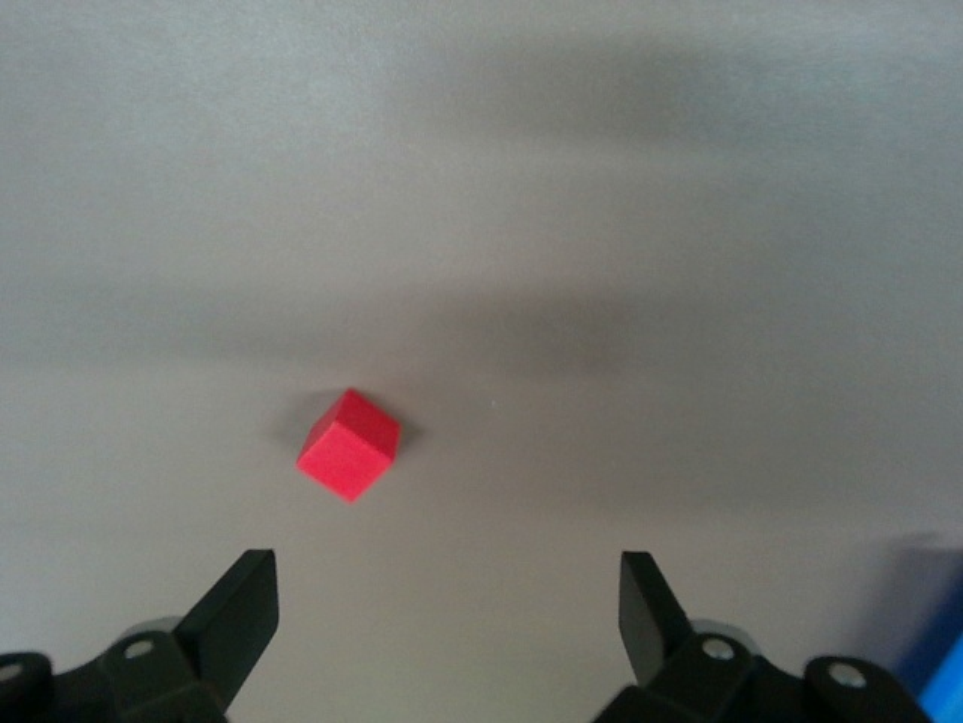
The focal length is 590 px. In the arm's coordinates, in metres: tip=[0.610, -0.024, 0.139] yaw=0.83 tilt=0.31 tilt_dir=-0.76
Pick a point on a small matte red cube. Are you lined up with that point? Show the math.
Small matte red cube: at (349, 451)
Where the gripper would land: (467, 378)
Error right in the image: about -0.056 m
Error up in the image: about -0.026 m
Image right, in the arm's axes = (cos(yaw), sin(yaw)) = (cos(0.83), sin(0.83)) = (0.675, 0.738)
Image up, in the arm's axes = (-sin(yaw), cos(yaw)) = (-0.738, 0.675)
Move = error right * image right + error up * image up = -0.056 * (0.675, 0.738) + (-0.026) * (-0.738, 0.675) = (-0.019, -0.059) m
Target = tip + move = (0.610, -0.024) + (-0.019, -0.059) = (0.591, -0.083) m
Distance to move = sqrt((-0.019)^2 + (-0.059)^2) = 0.062 m
Lined up (within 0.02 m)? 0.062 >= 0.02, so no
